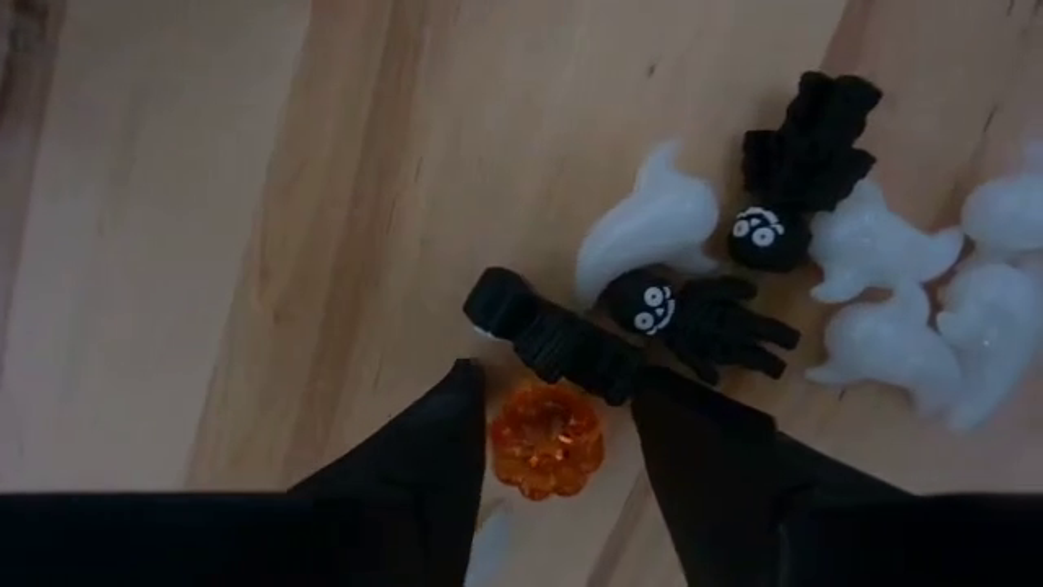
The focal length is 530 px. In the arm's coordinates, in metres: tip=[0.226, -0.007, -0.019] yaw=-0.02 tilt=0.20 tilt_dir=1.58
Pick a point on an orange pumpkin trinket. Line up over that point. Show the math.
Orange pumpkin trinket: pixel (546, 441)
Where the gripper would land: (574, 390)
Offset right in the picture: about -0.007 m
Offset up in the picture: about -0.005 m
Picture right, in the arm's axes = (cos(yaw), sin(yaw)) = (cos(-0.02), sin(-0.02)) = (1.000, -0.020)
Picture up, in the arm's axes = (-sin(yaw), cos(yaw)) = (0.020, 1.000)
Move = offset right * picture right + offset up * picture up = -0.007 * (1.000, -0.020) + (-0.005) * (0.020, 1.000) = (-0.007, -0.005) m
New position = tip + move = (0.226, -0.007) + (-0.007, -0.005) = (0.219, -0.012) m
Distance to move = sqrt((-0.007)^2 + (-0.005)^2) = 0.009 m
Lined up before the move (within 0.02 m)? 0.009 < 0.02, so yes
